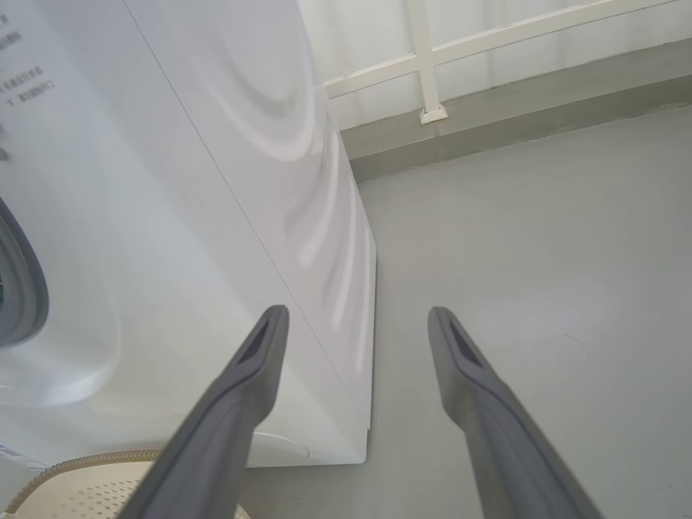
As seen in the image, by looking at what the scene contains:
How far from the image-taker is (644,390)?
40.2 centimetres

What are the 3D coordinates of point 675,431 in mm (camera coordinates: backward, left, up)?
(-358, -362, -188)

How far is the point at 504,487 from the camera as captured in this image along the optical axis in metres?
0.058

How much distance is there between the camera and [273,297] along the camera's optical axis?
273 millimetres

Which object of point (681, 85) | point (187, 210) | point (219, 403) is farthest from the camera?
point (681, 85)

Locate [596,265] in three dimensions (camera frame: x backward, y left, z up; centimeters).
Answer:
(-57.2, -41.0, -1.0)

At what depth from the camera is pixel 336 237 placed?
479mm

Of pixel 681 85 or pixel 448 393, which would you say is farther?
pixel 681 85

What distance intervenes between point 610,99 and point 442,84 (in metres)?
0.448

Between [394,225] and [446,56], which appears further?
[446,56]

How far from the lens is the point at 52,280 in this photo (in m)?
0.271

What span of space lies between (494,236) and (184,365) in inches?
24.27

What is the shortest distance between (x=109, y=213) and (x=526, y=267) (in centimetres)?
61.6

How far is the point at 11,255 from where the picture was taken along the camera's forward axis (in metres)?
0.253

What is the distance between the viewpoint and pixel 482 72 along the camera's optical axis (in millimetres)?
1080

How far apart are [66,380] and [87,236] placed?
0.818 feet

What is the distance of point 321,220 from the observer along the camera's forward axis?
0.428 metres
